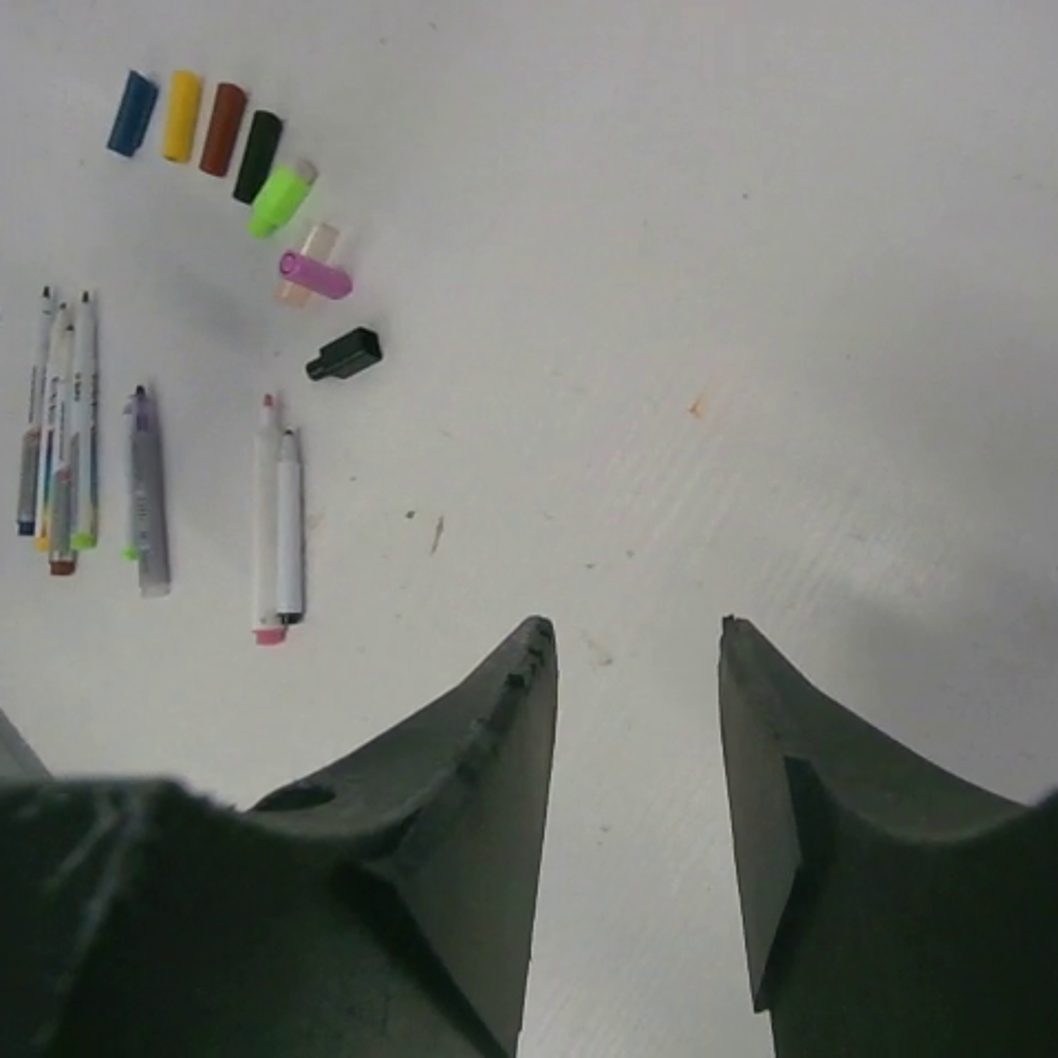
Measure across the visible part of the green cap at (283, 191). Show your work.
Real span: about 4.0 cm
Endpoints: (255, 234), (304, 161)
Span in pixels = sqrt((304 - 255)^2 + (234 - 161)^2) = 88 px
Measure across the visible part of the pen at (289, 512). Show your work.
Real span: about 8.5 cm
Endpoints: (289, 430), (289, 624)
Span in pixels = 624 - 430 = 194 px
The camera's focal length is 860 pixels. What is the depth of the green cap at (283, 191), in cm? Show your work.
Depth = focal length * real span / span in pixels = 860 * 4.0 / 88 = 39.1 cm
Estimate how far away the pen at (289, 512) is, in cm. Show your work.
Depth = focal length * real span / span in pixels = 860 * 8.5 / 194 = 37.7 cm
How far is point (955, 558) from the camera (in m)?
0.263
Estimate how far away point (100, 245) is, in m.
0.448
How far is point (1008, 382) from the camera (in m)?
0.260
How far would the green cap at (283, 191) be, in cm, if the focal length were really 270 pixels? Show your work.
Depth = focal length * real span / span in pixels = 270 * 4.0 / 88 = 12.3 cm
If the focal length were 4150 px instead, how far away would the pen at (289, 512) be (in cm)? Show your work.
Depth = focal length * real span / span in pixels = 4150 * 8.5 / 194 = 181.8 cm
